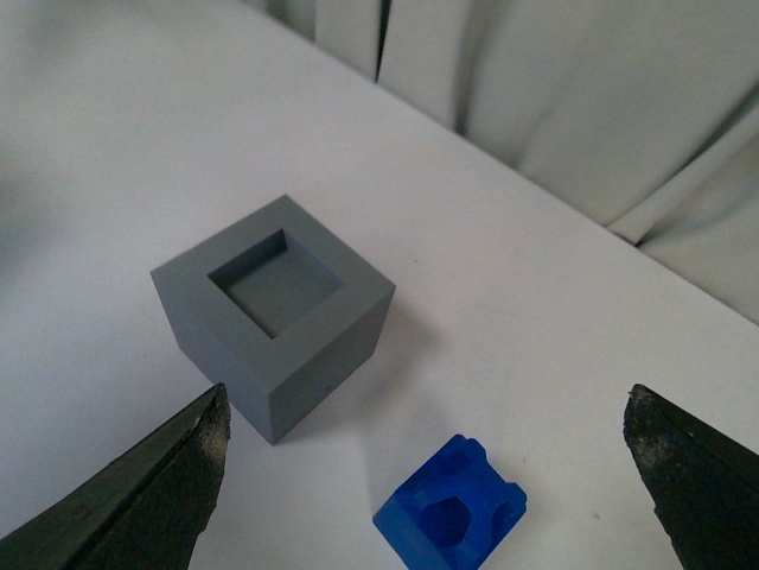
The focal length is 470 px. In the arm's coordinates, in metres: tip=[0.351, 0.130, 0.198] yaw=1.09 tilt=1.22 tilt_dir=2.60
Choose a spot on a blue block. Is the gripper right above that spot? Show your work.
Blue block: pixel (444, 521)
Where the gripper would land: (328, 563)
Gap right in the picture: about 0.044 m
Gap up in the picture: about 0.007 m
Picture right, in the arm's axes = (cos(yaw), sin(yaw)) = (cos(1.09), sin(1.09)) = (0.462, 0.887)
Picture up, in the arm's axes = (-sin(yaw), cos(yaw)) = (-0.887, 0.462)
Move = gap right * picture right + gap up * picture up = 0.044 * (0.462, 0.887) + 0.007 * (-0.887, 0.462) = (0.014, 0.042) m
New position = tip + move = (0.351, 0.130) + (0.014, 0.042) = (0.365, 0.172) m
Length of the move = sqrt(0.014^2 + 0.042^2) = 0.044 m
Lined up (within 0.02 m)? 0.044 >= 0.02, so no
